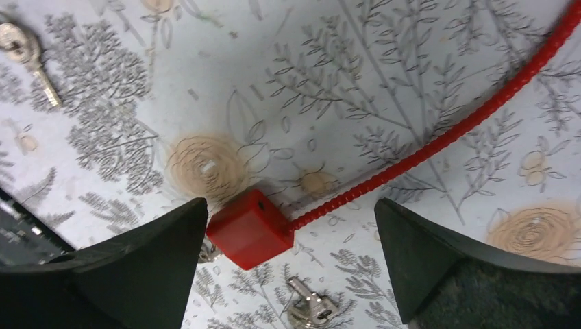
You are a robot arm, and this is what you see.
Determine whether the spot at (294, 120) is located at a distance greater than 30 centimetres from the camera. No
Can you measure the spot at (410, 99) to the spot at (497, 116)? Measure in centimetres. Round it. Approximately 4 centimetres
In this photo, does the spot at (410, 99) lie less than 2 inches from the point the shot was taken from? No
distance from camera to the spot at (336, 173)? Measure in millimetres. Approximately 144 millimetres
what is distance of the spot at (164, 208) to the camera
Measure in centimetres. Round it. Approximately 16 centimetres
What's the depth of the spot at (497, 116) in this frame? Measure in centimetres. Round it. Approximately 13 centimetres
